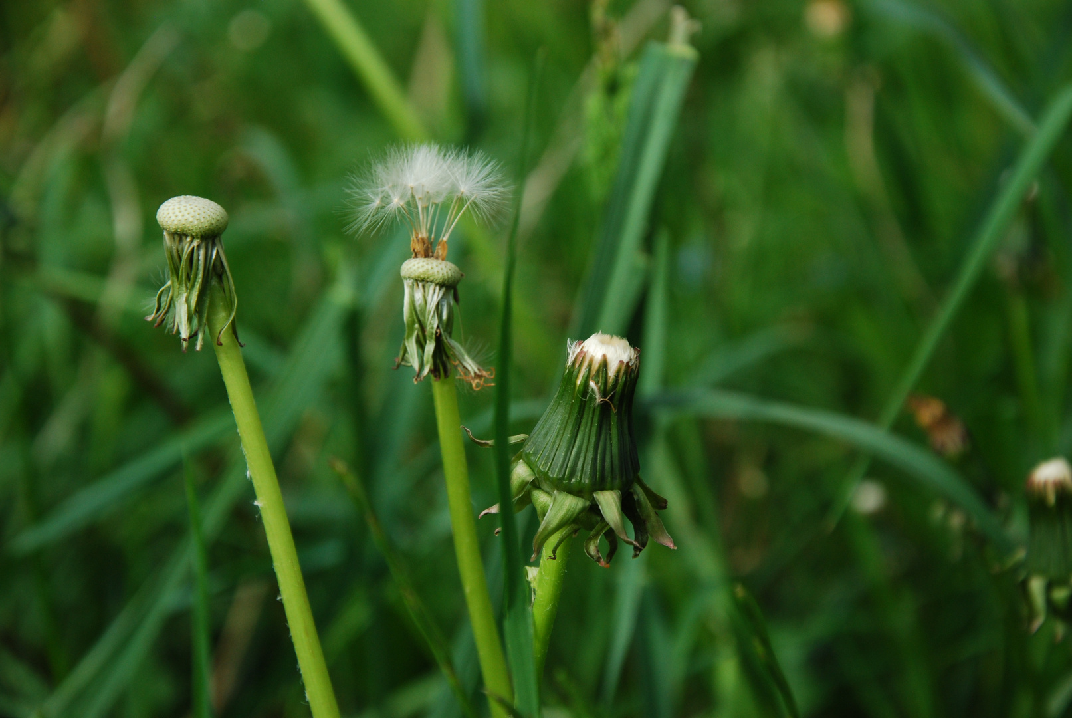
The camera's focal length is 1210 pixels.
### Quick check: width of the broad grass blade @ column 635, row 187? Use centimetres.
0.6

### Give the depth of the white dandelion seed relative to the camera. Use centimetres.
12.7

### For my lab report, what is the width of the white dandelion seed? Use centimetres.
1.7

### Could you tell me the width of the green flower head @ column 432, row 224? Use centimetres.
1.6

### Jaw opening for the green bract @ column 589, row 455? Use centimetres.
1.2

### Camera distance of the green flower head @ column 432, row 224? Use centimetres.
12.7

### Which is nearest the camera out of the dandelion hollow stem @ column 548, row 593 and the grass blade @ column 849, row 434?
dandelion hollow stem

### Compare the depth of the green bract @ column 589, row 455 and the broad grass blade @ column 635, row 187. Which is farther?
broad grass blade

